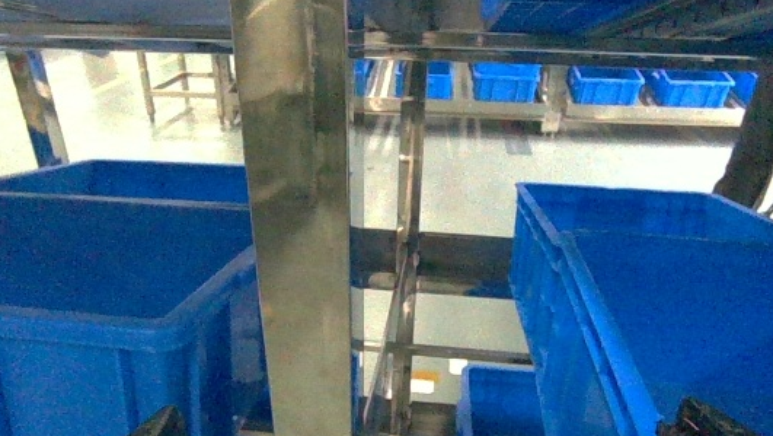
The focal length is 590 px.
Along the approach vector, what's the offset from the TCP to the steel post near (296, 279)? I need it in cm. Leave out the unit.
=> 11.9
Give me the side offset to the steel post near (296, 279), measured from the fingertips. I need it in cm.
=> left: 3.9
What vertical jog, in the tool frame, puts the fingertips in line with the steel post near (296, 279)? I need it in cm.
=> down: 4.4
